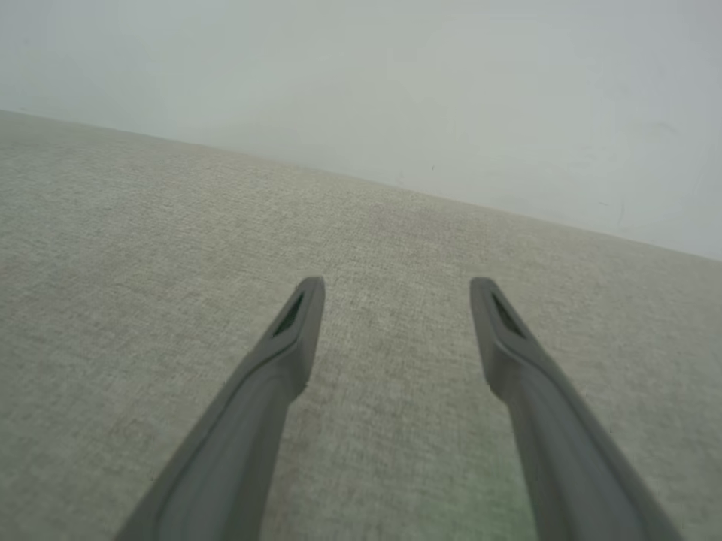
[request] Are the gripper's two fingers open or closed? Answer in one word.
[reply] Open
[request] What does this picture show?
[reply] Two dark gripper fingers reach over a bare, speckled grey-beige surface with a plain pale wall behind it.
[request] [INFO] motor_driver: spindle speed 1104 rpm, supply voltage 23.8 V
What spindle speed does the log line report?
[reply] The log line reports a spindle speed of 1104 rpm.
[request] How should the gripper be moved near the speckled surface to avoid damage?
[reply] Lower it slowly and stop before the fingertips press hard into the surface.
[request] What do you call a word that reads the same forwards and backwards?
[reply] A palindrome
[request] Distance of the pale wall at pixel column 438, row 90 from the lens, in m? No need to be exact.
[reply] Approximately 0.41 m.
